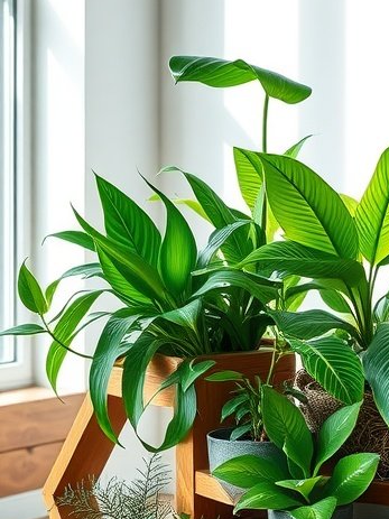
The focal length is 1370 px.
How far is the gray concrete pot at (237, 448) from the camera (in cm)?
218.6
